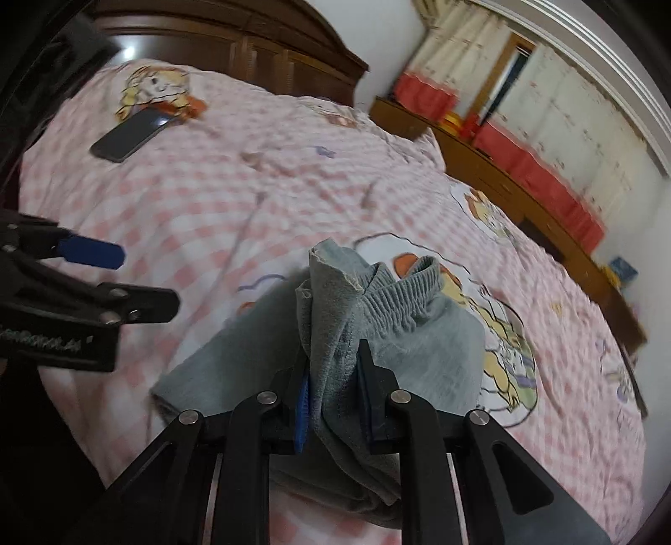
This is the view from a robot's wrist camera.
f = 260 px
need distance the spot at column 437, row 137 to the spot at column 520, row 251
[1] 563cm
[2] 98cm
[3] 176cm
[4] 315cm
Answer:
3
How far is the spot at column 161, row 119 beyond the spot at column 475, row 475 as seen from the camera?
[1] 18cm
[2] 38cm
[3] 26cm
Answer:
3
i need the depth for the spot at column 513, row 408
[1] 22cm
[2] 86cm
[3] 171cm
[4] 43cm
Answer:
1
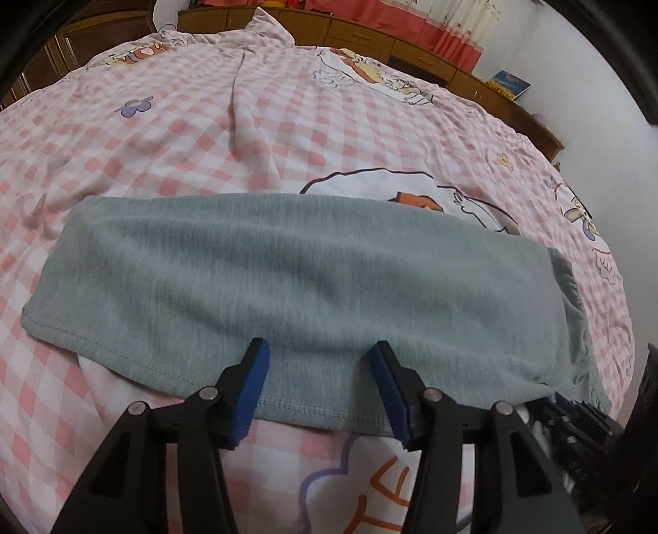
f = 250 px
need distance the spot at column 153, row 203 to the spot at column 293, row 65
[1] 71cm
[2] 45cm
Answer:
2
How far is the spot at column 510, row 308 beyond the spot at column 236, row 463 as seen from the camera?
[1] 12cm
[2] 8cm
Answer:
2
i need the depth for the spot at column 475, row 208
[1] 26cm
[2] 15cm
Answer:
1
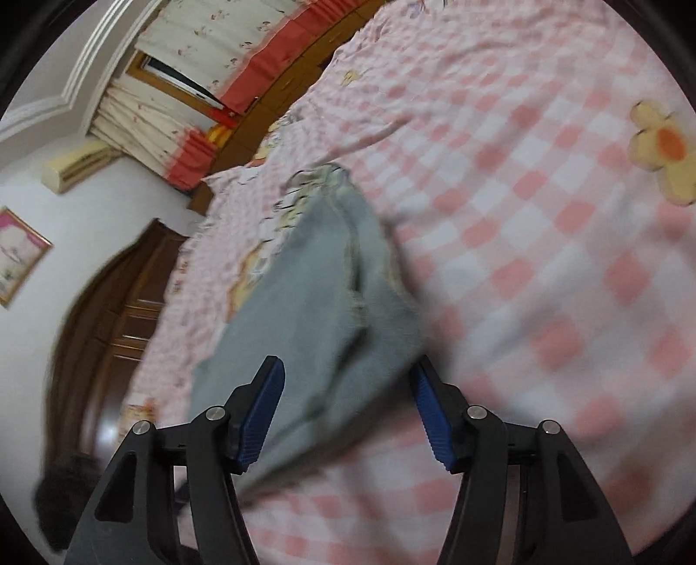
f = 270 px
need distance the spot at column 566, row 201 to the spot at column 313, row 441
[1] 34cm
[2] 16cm
Answer:
2
How far is the spot at column 225, row 148 beyond the spot at column 142, row 252 as seen from the camera?
[1] 32cm
[2] 49cm
Answer:
2
i need the depth for the spot at column 313, row 441
[1] 7cm
[2] 12cm
Answer:
2
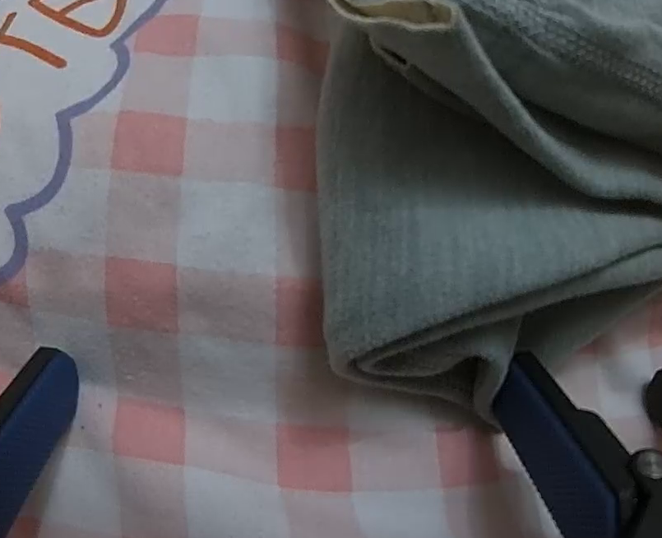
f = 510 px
need distance the spot at column 301, row 168 to the spot at column 539, row 150
[1] 5cm
[2] 3cm
Answer:
1
i need the depth for the spot at column 409, row 440
[1] 22cm
[2] 2cm
[3] 10cm
[4] 5cm
Answer:
3
